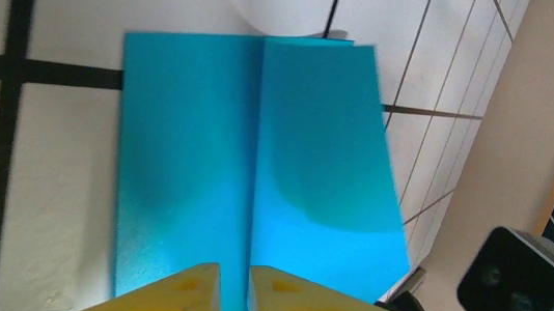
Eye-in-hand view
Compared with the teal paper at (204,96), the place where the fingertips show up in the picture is lower.
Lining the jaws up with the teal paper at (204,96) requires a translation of 1 cm to the left and 4 cm up.
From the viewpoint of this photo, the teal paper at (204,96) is 10 cm away.
